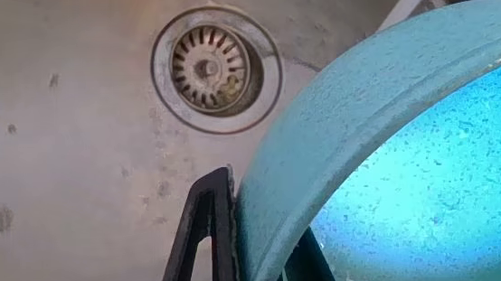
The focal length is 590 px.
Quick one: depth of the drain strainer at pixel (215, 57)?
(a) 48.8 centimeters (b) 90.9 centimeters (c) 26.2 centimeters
a
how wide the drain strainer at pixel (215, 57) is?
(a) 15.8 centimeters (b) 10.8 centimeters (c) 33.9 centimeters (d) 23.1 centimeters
b
